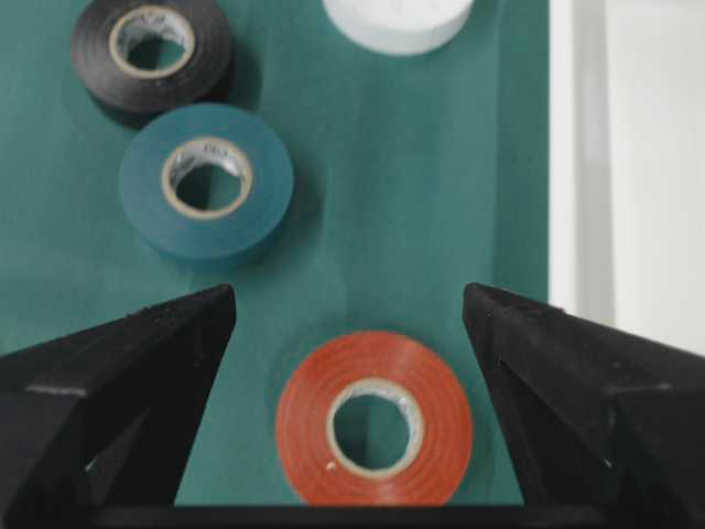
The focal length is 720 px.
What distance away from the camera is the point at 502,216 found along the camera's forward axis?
32.1 centimetres

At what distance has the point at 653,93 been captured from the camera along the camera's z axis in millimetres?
343

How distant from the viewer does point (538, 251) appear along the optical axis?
0.32 meters

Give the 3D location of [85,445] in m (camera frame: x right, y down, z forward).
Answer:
(-0.032, 0.021, 0.089)

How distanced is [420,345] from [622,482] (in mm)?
198

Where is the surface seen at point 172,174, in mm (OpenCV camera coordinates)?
(-74, -42, 301)

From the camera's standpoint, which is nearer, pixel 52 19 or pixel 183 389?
pixel 183 389

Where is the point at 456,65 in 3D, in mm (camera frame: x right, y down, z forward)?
(53, -101, 345)

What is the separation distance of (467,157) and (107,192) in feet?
0.53

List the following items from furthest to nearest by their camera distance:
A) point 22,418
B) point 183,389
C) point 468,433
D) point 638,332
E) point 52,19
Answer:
1. point 52,19
2. point 638,332
3. point 468,433
4. point 183,389
5. point 22,418

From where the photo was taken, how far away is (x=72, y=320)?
0.29 m

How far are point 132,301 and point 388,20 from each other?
16.9 centimetres

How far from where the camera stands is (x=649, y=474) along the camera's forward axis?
0.256 feet

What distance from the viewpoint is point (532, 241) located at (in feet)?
1.04

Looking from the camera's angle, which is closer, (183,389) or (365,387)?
(183,389)

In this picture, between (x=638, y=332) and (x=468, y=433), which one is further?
(x=638, y=332)

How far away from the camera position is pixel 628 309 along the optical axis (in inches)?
12.09

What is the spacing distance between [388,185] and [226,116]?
0.08 meters

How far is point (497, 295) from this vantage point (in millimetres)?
136

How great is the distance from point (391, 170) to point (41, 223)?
154 mm

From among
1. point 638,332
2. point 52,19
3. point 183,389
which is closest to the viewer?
point 183,389

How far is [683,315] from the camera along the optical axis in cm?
30.8

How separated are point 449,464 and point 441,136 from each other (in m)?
0.15
